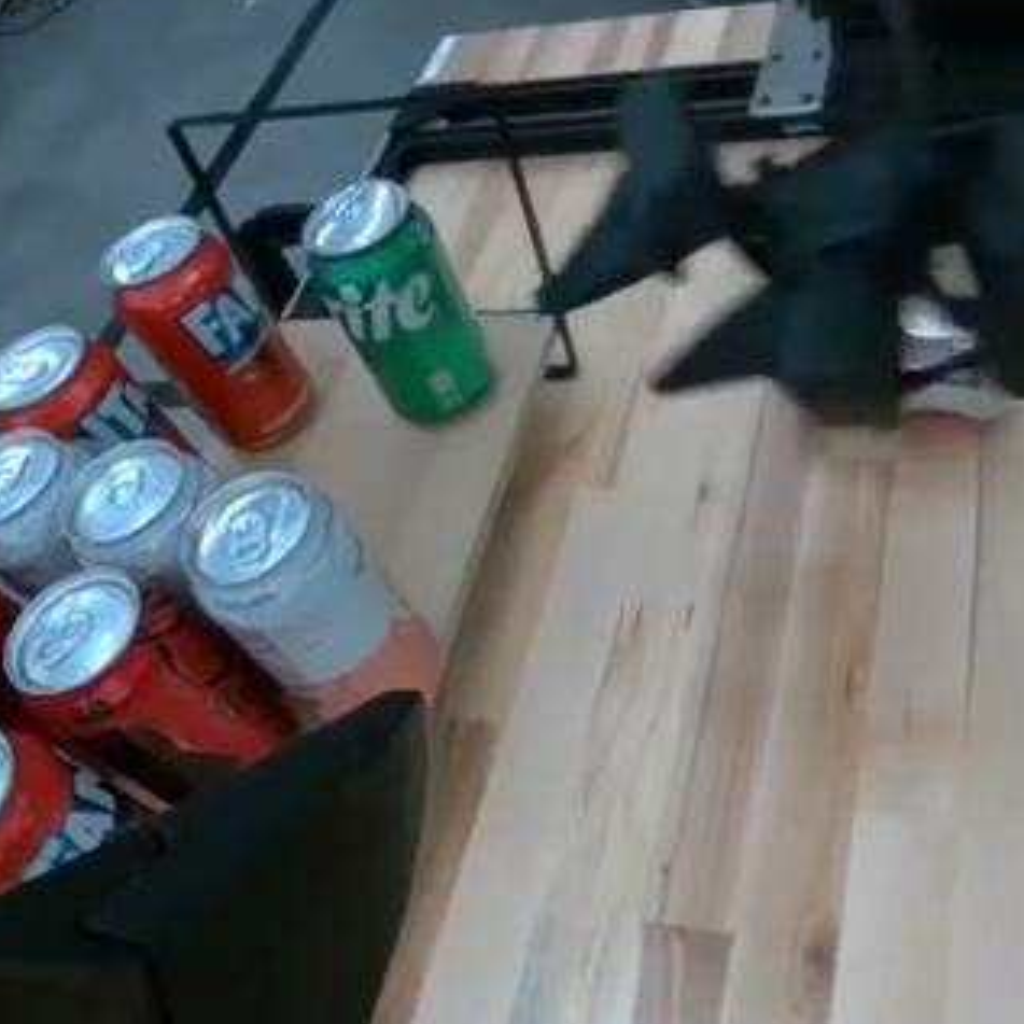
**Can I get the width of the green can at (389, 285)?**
around 6.1 centimeters

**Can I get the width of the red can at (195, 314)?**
around 5.7 centimeters

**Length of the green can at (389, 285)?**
around 12.9 centimeters

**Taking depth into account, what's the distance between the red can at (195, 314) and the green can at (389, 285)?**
around 10.3 centimeters

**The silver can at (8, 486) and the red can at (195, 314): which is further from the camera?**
the red can

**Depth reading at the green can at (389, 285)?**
around 52.1 centimeters

